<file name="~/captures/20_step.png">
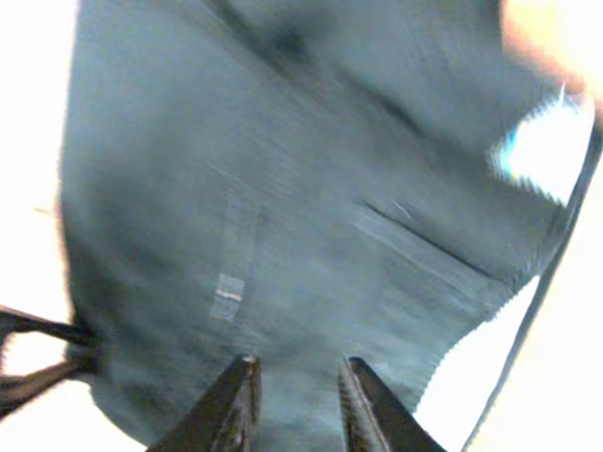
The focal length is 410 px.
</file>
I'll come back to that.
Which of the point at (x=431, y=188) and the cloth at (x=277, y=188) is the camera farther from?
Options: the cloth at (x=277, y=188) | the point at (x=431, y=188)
the cloth at (x=277, y=188)
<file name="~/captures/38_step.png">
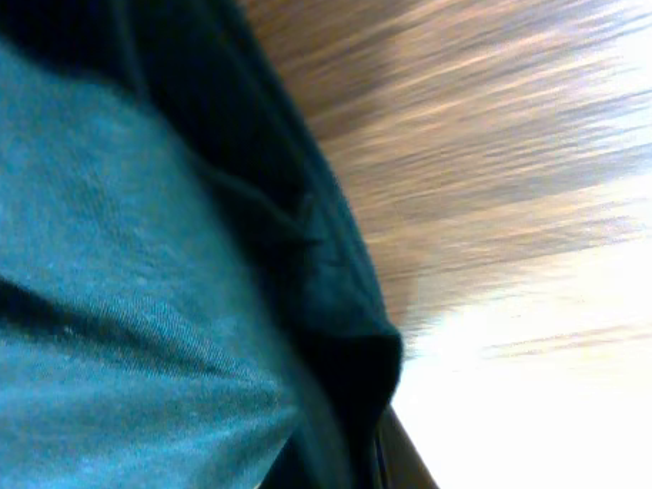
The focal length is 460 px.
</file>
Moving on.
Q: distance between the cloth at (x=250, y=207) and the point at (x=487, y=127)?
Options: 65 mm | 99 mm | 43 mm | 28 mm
43 mm
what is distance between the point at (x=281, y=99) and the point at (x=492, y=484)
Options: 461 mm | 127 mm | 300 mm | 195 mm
127 mm
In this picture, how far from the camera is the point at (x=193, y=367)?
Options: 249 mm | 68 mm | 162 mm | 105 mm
105 mm
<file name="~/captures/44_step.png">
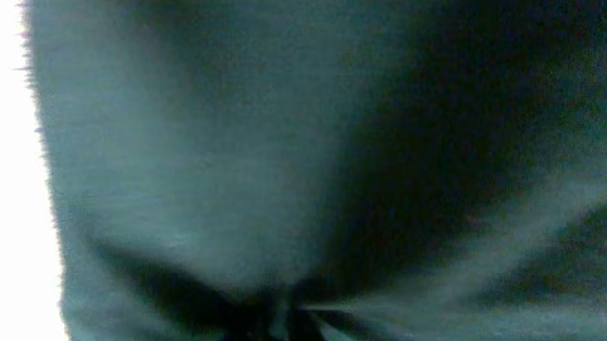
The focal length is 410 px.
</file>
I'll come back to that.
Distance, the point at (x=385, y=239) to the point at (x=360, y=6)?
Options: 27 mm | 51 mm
51 mm
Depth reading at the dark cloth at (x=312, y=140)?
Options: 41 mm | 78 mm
78 mm
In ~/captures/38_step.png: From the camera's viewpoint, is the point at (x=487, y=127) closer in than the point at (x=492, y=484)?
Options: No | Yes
Yes
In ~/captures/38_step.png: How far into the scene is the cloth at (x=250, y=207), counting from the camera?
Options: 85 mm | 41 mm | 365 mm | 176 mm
85 mm
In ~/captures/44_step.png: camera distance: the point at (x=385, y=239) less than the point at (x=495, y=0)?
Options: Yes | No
No
